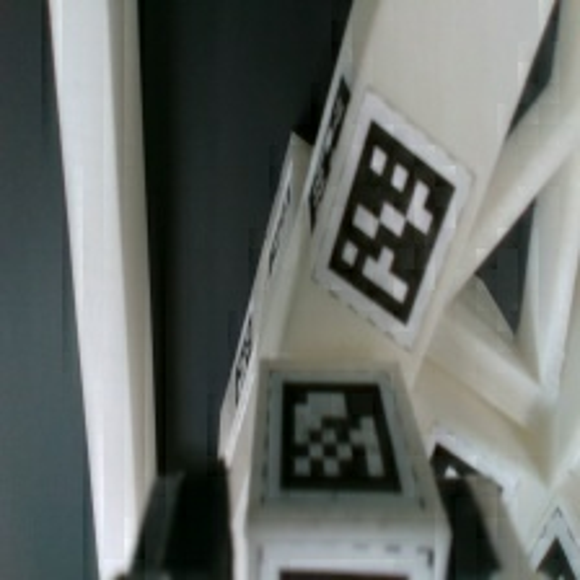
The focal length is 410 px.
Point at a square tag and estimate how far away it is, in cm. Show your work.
Location: (400, 198)
Edge pixels: (333, 200), (448, 241)
Span in the image = √((448 − 333)² + (241 − 200)²) = 122 px
Actual span ≈ 2.5 cm
Depth = focal length × actual span ÷ span in the image = 410 × 2.5 ÷ 122 = 8.4 cm
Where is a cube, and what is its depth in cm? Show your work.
Location: (343, 485)
Edge pixels: (252, 471), (431, 471)
Span in the image = 431 − 252 = 179 px
Actual span ≈ 2.7 cm
Depth = focal length × actual span ÷ span in the image = 410 × 2.7 ÷ 179 = 6.2 cm
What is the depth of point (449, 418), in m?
0.10
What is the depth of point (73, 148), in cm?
15.7
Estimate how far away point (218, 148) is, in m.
0.18
